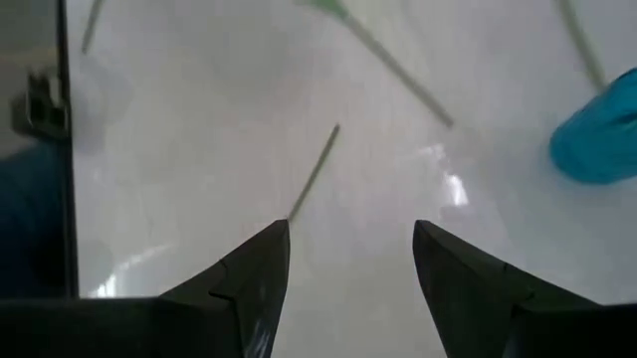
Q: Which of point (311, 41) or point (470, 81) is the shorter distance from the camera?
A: Point (470, 81)
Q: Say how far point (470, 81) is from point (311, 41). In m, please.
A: 0.176 m
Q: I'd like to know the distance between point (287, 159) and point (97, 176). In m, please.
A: 0.245 m
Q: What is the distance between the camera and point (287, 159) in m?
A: 0.336 m
